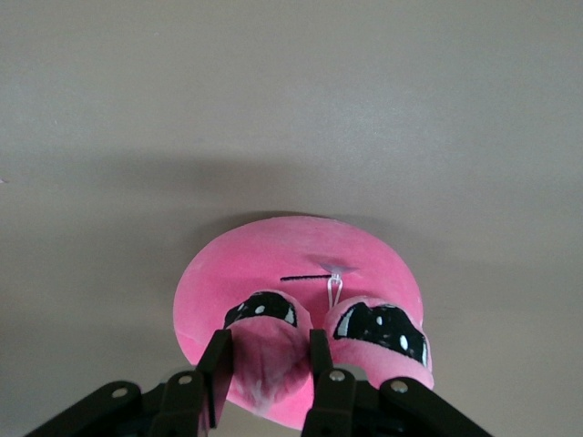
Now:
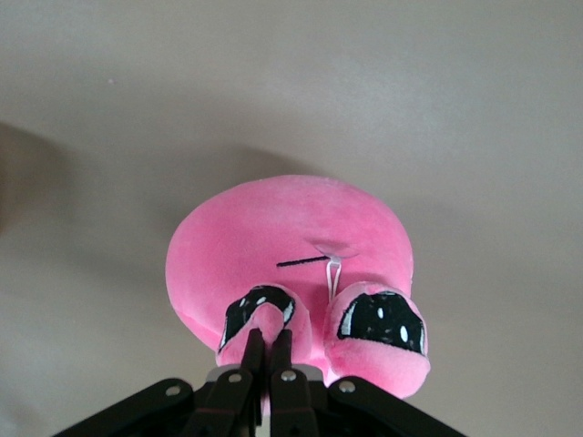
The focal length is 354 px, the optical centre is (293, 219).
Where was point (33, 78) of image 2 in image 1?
out of view
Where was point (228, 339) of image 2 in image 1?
moved
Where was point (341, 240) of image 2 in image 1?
moved
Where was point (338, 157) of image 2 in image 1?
[322, 214]
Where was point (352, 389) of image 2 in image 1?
on the gripper
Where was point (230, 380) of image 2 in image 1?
on the gripper
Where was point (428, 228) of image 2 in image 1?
[468, 281]
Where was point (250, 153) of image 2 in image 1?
[203, 233]
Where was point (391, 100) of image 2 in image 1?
[375, 122]
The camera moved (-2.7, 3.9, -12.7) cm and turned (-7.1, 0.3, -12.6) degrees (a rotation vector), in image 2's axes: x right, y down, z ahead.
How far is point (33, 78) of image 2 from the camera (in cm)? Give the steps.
Same point in image 1: out of view, so can't triangulate
Depth by eye ≈ 43.4 cm
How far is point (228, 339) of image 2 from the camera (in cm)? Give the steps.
Same point in image 1: it moved, so can't triangulate
Depth by eye ≈ 15.7 cm
